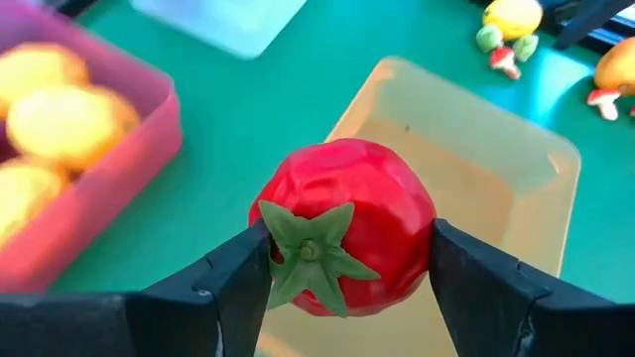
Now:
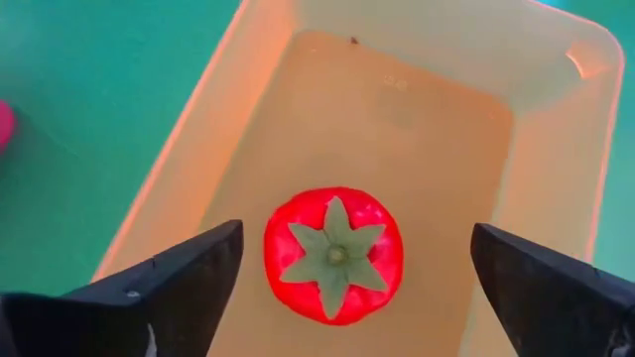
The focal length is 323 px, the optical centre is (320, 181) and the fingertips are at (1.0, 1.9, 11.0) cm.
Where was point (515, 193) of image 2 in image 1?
[513, 247]
